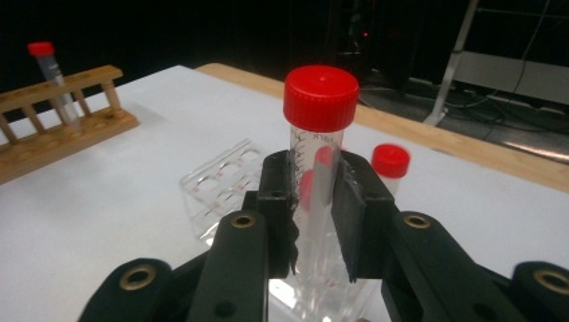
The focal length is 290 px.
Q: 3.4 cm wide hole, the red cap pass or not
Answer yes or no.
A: yes
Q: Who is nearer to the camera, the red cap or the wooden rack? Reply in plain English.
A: Going with the red cap.
